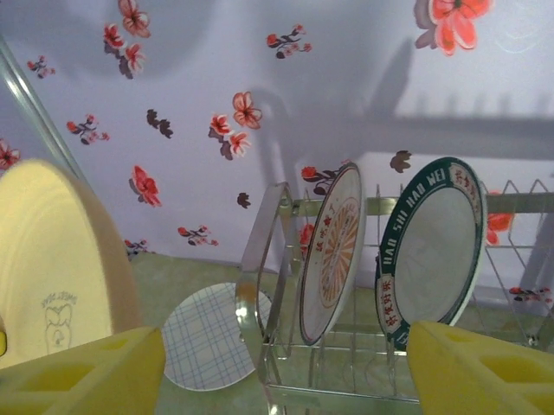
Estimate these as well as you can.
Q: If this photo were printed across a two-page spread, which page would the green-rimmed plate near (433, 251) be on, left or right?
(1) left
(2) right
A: (2)
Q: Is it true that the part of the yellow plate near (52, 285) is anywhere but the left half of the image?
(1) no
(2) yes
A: (1)
